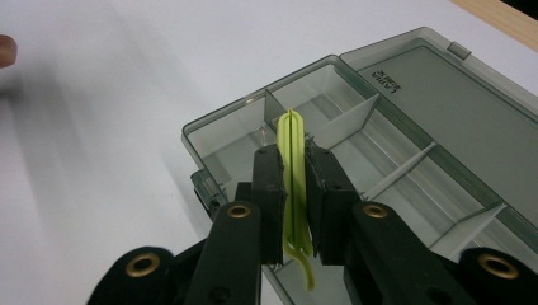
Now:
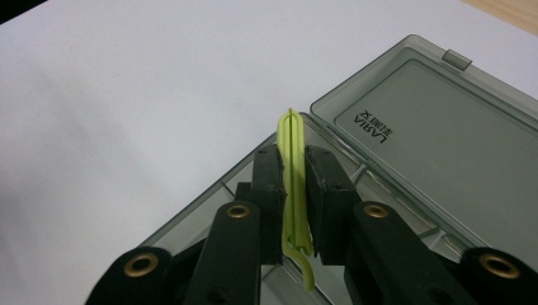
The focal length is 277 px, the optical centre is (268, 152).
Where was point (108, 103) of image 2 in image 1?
[168, 38]
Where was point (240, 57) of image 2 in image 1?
[282, 23]
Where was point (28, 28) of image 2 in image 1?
out of view
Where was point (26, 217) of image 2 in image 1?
[91, 106]
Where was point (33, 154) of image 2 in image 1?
[102, 64]
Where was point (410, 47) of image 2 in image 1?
[422, 38]
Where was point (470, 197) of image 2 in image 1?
[457, 143]
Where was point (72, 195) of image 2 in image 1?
[132, 96]
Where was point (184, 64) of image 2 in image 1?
[235, 20]
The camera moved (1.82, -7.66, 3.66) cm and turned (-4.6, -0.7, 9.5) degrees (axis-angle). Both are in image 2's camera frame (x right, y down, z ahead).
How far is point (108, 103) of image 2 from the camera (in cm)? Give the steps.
Match in image 1: (168, 38)
Lens distortion: small
Without the rotation = (168, 38) rotated by (4.6, 0.7, -9.5) degrees = (149, 30)
Disparity in y = 30 - 103 = -73 px
Pixels from centre = 30 - 152 = -122 px
Depth = (focal length * move down - pixels from centre * move ahead) / disparity = (277 * (-7.66) - (-122) * 3.66) / (-73) = (-2121.82 - (-446.52)) / (-73) = -1675.3 / (-73) = 22.9 cm
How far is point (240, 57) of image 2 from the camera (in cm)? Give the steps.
Match in image 1: (282, 23)
Lens distortion: small
Without the rotation = (282, 23) rotated by (4.6, 0.7, -9.5) degrees = (262, -6)
Disparity in y = -6 - 57 = -63 px
Pixels from centre = -6 - 152 = -158 px
Depth = (focal length * move down - pixels from centre * move ahead) / disparity = (277 * (-7.66) - (-158) * 3.66) / (-63) = (-2121.82 - (-578.28)) / (-63) = -1543.54 / (-63) = 24.5 cm
